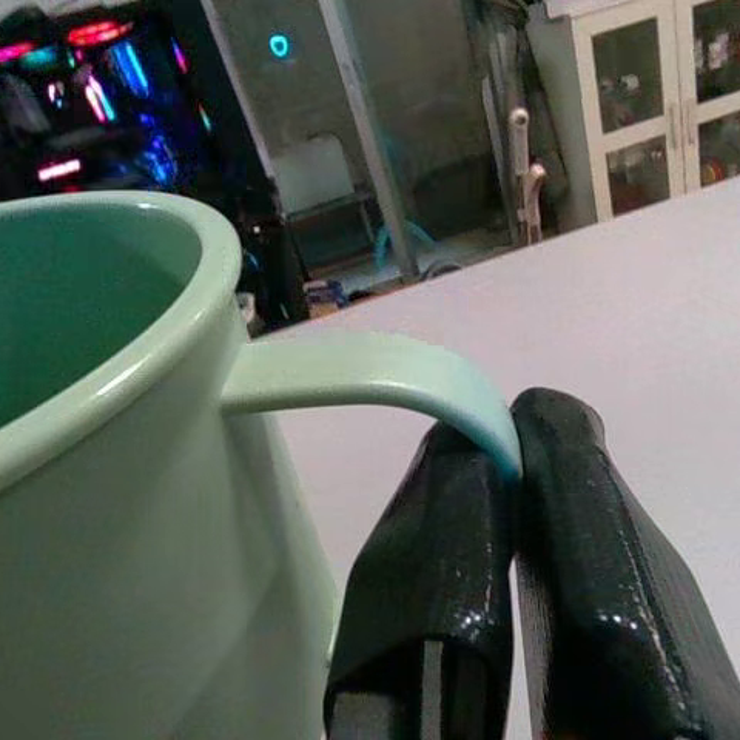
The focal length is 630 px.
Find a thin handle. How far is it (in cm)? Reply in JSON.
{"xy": [366, 384], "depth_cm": 7.7}
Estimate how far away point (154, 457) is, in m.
0.07
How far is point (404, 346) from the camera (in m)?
0.08
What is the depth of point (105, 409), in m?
0.06
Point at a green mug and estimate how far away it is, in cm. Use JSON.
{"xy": [90, 461], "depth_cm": 6.5}
